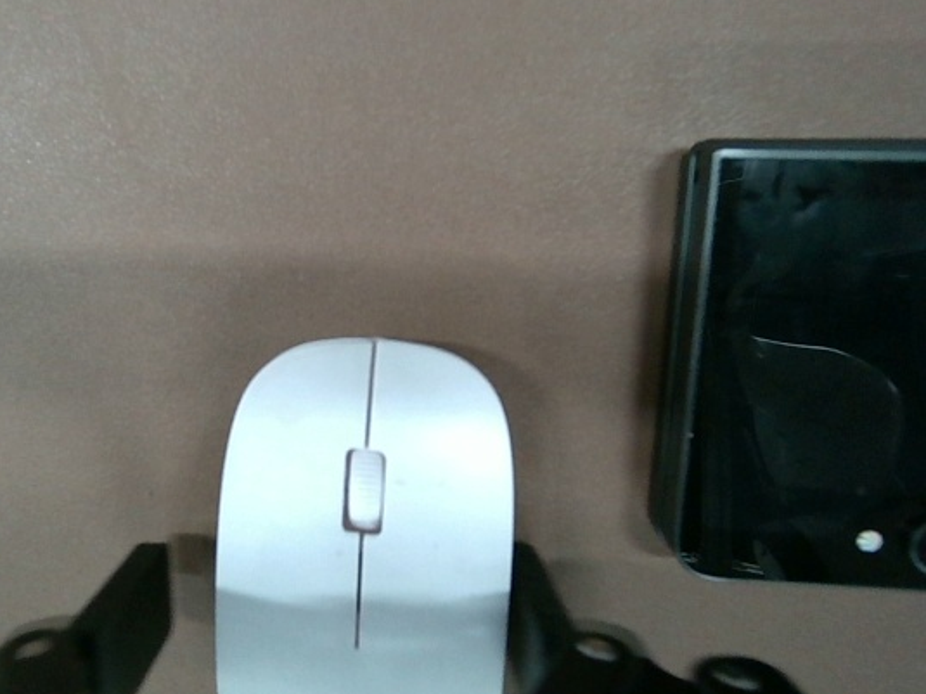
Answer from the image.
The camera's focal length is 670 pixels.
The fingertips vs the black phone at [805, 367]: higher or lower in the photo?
lower
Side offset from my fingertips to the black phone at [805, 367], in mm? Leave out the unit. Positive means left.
-87
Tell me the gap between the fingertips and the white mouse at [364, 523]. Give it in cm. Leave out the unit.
5.2
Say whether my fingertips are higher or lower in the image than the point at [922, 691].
higher
